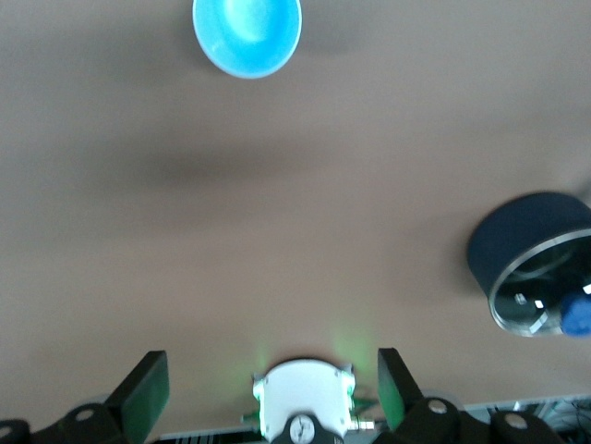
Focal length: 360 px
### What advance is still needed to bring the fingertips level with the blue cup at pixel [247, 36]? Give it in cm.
The blue cup at pixel [247, 36] lies ahead of the gripper tips, along the gripper axis, by 18.6cm.

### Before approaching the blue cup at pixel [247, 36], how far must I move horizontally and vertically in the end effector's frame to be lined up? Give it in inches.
The sideways and vertical offset from the gripper's axis to the blue cup at pixel [247, 36] is 1.3in to the left and 8.3in up.

